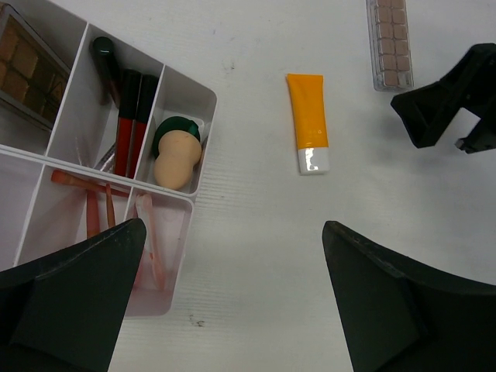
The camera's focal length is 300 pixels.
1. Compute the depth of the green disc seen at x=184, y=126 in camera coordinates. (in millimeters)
280mm
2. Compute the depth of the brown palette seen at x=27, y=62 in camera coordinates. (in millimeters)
211mm
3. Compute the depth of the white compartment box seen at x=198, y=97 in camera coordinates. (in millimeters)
267mm
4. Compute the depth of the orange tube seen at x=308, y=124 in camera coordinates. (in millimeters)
333mm
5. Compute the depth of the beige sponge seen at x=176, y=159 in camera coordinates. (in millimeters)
250mm
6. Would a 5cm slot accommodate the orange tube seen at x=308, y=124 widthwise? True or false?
true
